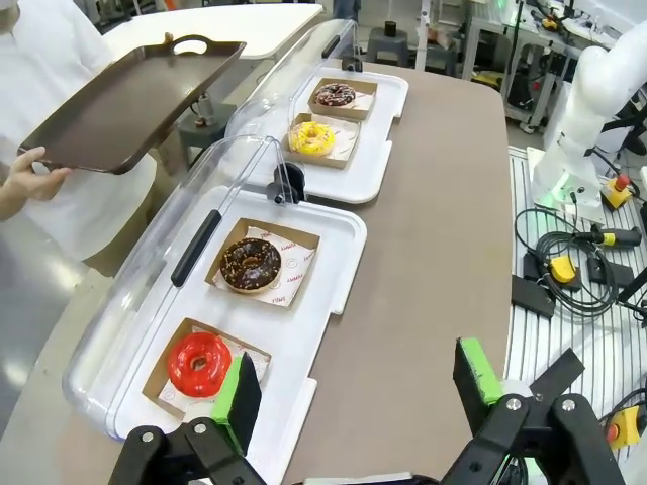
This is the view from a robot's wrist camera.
Estimate how far from the lens the slatted side stand near 536,361 is.
[A] 0.60 meters [B] 1.10 meters
Answer:
[A]
Estimate how far from the lens the red donut near 199,365 is.
[A] 1.03 meters [B] 1.56 meters [C] 0.68 meters [D] 0.45 meters
Answer:
[D]
Estimate how far from the lens the spot at 233,88 is.
[A] 2.12 meters [B] 5.67 meters [C] 3.47 meters [D] 1.30 meters
Answer:
[A]
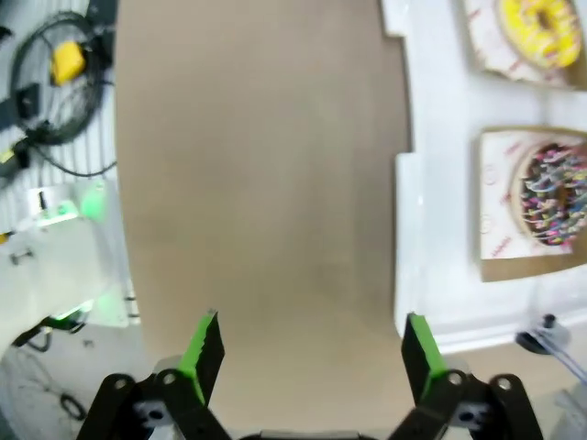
Estimate how far from the lens the sprinkled donut near 552,192 is.
[A] 0.22 meters [B] 0.14 meters
Answer:
[A]
Estimate how far from the lens the spot at 301,131 is.
[A] 0.09 meters [B] 0.27 meters [C] 0.16 meters
Answer:
[B]
Estimate how far from the lens the spot at 105,60 is.
[A] 0.39 meters [B] 0.58 meters [C] 0.87 meters
Answer:
[A]
